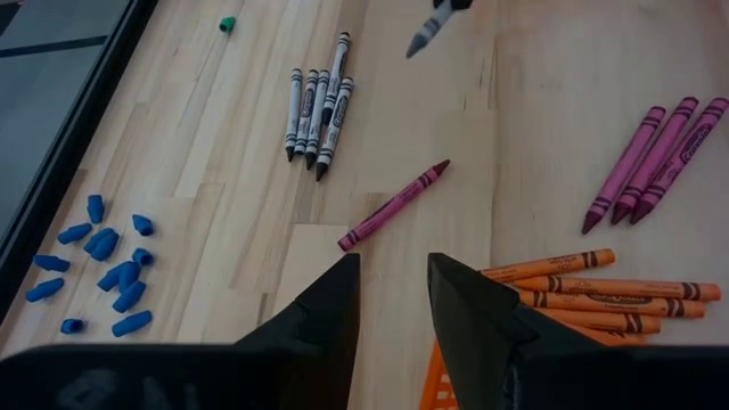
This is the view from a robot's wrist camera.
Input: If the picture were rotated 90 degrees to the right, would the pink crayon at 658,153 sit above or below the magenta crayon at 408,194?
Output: Below
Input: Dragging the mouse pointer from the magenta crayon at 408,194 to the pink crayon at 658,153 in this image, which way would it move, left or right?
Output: Right
